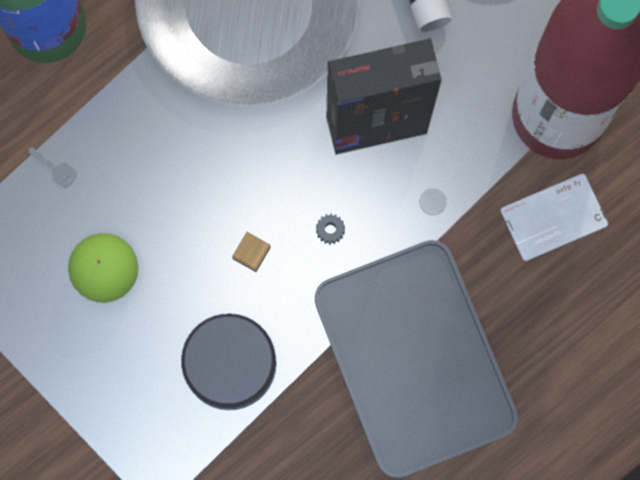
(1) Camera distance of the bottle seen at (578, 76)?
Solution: approximately 4 ft
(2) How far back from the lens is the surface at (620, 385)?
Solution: approximately 5 ft
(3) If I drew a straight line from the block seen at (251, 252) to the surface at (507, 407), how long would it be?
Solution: approximately 1 ft
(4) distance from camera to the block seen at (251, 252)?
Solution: approximately 5 ft
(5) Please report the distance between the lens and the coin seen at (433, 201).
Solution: approximately 5 ft
